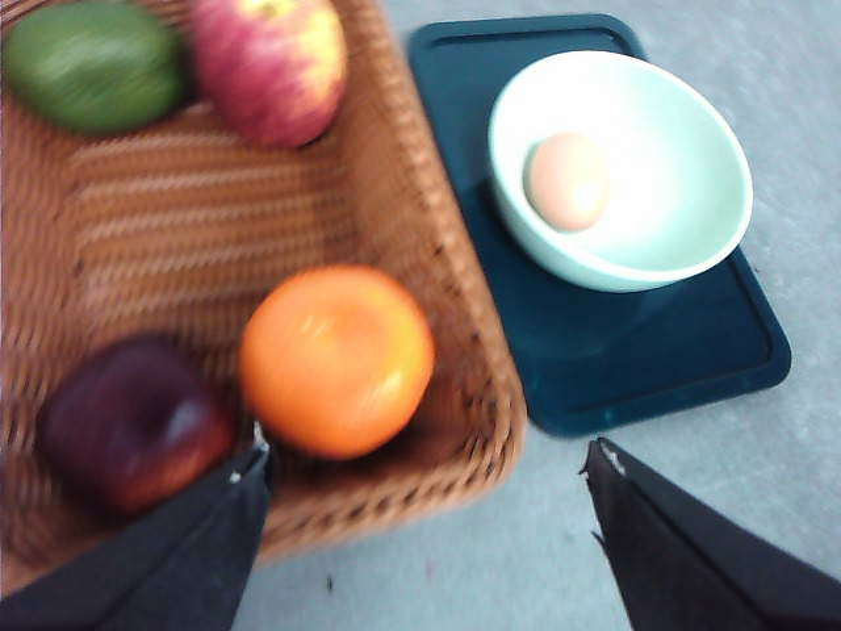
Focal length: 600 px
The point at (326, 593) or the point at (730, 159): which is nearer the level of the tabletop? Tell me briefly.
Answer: The one that's lower is the point at (326, 593).
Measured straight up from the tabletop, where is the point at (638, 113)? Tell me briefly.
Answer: Relative to the tabletop, the height of the point at (638, 113) is 3.1 cm.
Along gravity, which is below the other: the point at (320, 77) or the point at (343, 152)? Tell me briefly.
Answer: The one that's lower is the point at (343, 152).
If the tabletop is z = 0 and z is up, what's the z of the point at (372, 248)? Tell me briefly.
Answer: Measured up from the tabletop, the point at (372, 248) is at 1.8 cm.
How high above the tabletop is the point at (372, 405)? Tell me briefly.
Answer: The point at (372, 405) is 6.7 cm above the tabletop.
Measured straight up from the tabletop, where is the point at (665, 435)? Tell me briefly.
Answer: Measured up from the tabletop, the point at (665, 435) is at 0.0 cm.
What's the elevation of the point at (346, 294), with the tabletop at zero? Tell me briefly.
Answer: Relative to the tabletop, the height of the point at (346, 294) is 6.8 cm.
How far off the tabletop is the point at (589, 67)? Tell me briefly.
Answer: Relative to the tabletop, the height of the point at (589, 67) is 4.6 cm.
